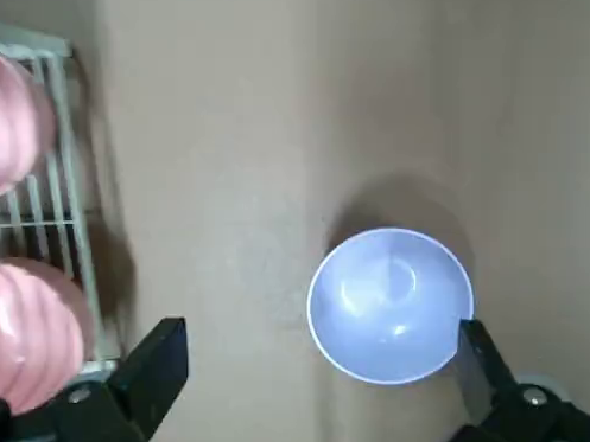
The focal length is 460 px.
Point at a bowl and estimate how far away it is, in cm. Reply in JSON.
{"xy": [391, 295], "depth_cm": 41.5}
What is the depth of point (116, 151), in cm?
40.9
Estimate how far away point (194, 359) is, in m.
0.439
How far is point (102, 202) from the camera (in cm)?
41.6
